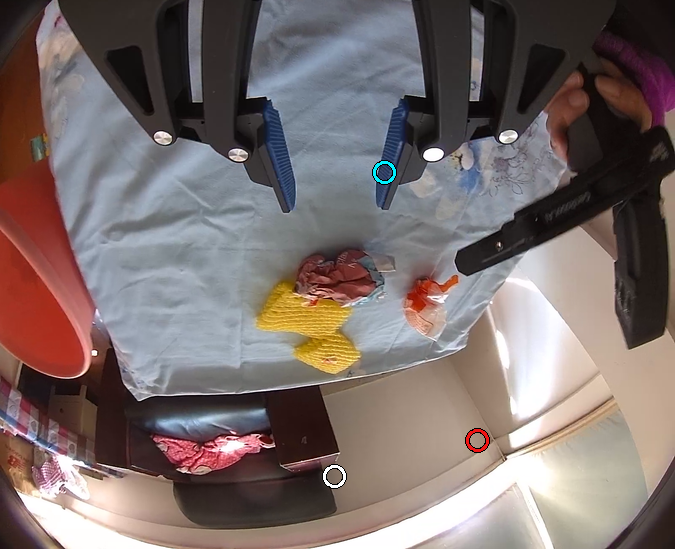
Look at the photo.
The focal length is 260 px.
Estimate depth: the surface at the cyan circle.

9.9 centimeters.

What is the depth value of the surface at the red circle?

114.2 centimeters.

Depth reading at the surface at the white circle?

104.7 centimeters.

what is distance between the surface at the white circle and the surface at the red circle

85.9 centimeters.

